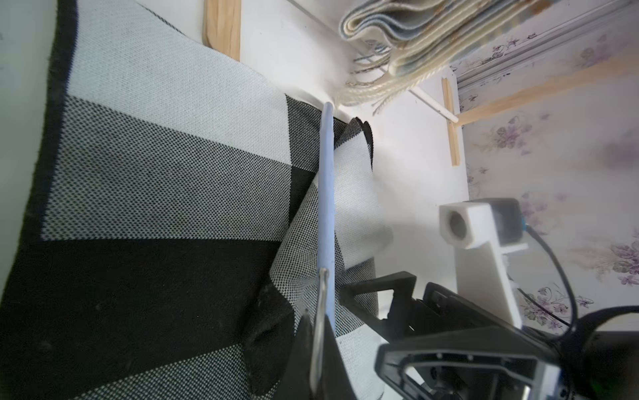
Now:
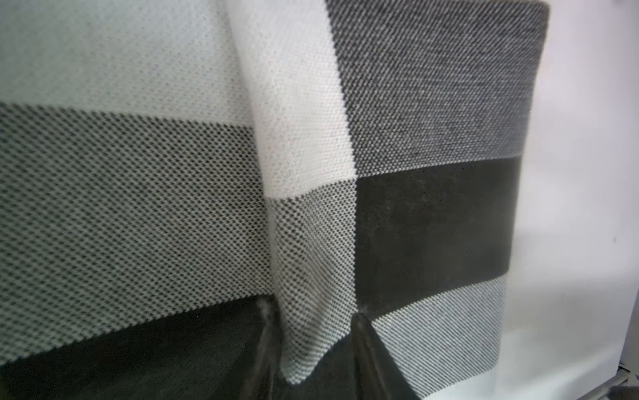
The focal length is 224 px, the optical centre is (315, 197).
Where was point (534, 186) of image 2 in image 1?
[390, 194]
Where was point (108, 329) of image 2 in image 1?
[172, 238]
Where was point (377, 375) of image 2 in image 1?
on the gripper
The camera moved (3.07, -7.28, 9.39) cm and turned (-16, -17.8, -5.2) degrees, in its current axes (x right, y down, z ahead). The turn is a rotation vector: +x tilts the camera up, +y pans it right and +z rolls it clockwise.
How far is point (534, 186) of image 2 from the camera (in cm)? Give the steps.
Match in image 1: (390, 194)
Lens distortion: small
With the camera's turn undone = (390, 194) rotated by (16, 17.8, 5.2) degrees = (489, 135)
Disparity in y = 135 - 186 = -51 px
Pixels from centre = 135 - 197 = -62 px
Depth = (focal length * move down - pixels from centre * move ahead) / disparity = (224 * (-7.28) - (-62) * 9.39) / (-51) = (-1630.72 - (-582.18)) / (-51) = -1048.54 / (-51) = 20.6 cm
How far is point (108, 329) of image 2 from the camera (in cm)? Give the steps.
Match in image 1: (172, 238)
Lens distortion: small, but non-square pixels can throw off triangulation
Depth ~ 8.3 cm
